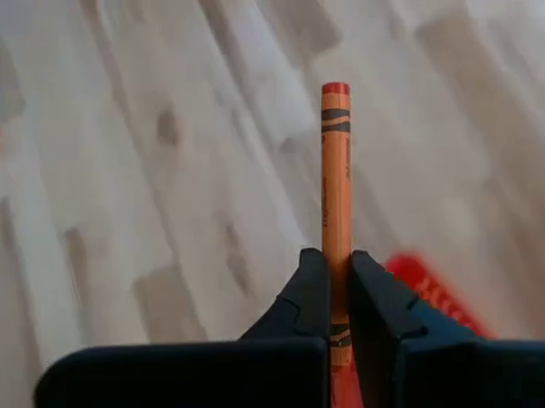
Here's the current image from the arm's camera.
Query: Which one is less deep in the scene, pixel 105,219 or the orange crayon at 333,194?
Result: the orange crayon at 333,194
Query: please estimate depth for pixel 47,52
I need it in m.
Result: 0.360 meters
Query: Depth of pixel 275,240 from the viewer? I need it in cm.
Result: 25.2 centimeters
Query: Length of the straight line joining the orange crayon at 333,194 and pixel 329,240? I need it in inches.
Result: 0.5 inches
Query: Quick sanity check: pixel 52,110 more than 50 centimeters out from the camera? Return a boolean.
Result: false
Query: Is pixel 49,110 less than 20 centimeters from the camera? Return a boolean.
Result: false
